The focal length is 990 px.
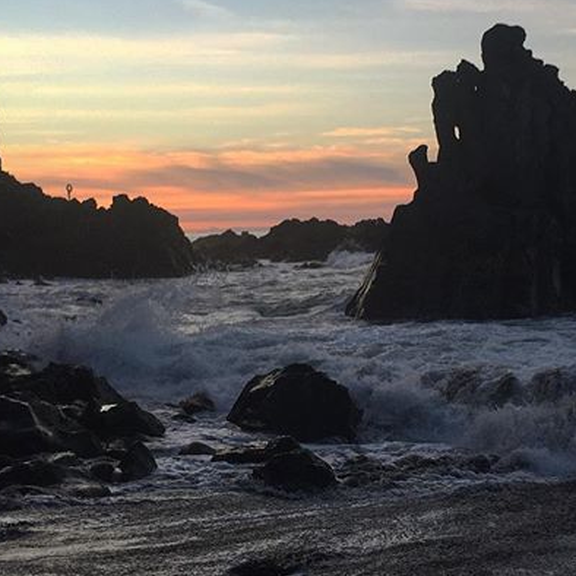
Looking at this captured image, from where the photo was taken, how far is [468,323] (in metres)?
31.1

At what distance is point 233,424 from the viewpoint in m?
18.0

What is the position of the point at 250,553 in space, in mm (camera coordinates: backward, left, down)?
(-10043, 365, 2645)

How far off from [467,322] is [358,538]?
71.9 feet

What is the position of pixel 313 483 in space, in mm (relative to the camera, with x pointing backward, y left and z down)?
(-12825, -334, 2503)

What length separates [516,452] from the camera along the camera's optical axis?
571 inches

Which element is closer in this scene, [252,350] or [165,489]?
[165,489]

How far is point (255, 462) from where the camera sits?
1432 cm

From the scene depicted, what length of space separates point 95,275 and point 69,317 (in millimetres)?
37013

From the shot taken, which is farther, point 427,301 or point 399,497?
point 427,301

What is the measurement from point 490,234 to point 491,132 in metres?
5.98

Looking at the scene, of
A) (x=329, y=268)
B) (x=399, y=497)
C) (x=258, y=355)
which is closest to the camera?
(x=399, y=497)

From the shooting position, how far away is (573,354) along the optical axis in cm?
2272

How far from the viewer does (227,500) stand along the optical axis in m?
12.3

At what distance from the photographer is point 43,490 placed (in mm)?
12400

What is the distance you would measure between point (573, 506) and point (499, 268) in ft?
77.0

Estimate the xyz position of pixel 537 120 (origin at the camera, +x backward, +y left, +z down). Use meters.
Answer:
(-39.22, -10.06, -6.76)

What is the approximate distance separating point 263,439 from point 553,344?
36.3 feet

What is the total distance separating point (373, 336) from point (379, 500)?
16075 mm

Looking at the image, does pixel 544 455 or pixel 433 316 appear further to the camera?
pixel 433 316

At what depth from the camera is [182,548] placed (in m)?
10.2

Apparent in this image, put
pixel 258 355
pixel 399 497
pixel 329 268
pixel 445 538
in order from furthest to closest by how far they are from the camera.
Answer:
pixel 329 268, pixel 258 355, pixel 399 497, pixel 445 538

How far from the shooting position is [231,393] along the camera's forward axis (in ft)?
70.3
